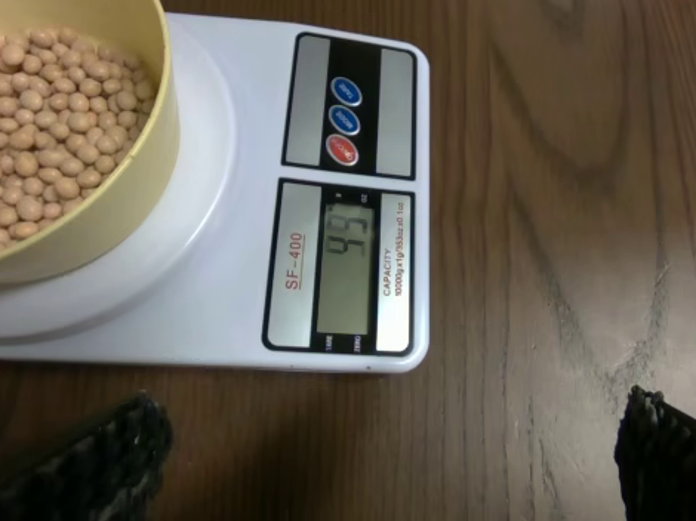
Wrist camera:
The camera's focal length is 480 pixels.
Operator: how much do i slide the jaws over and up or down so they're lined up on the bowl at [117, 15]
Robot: Left: 3.9 inches / up: 2.9 inches.
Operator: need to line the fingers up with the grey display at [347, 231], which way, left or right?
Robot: Left.
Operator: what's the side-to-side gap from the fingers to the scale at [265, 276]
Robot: Left: 1.9 inches.
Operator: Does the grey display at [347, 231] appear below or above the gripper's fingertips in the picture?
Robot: Above.
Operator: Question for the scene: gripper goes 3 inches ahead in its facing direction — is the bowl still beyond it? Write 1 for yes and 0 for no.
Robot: 1
